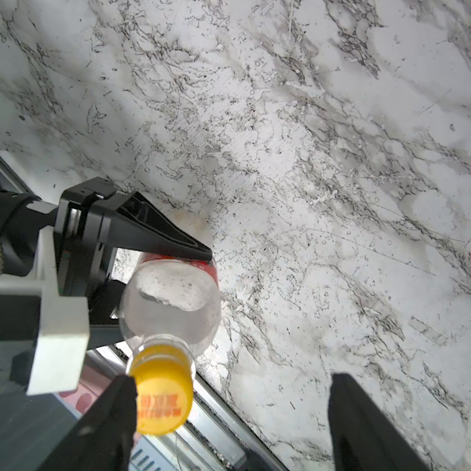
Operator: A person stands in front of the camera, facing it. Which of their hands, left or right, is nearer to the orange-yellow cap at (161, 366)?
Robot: Right
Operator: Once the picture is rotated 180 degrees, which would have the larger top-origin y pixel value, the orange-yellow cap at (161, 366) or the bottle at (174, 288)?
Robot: The bottle
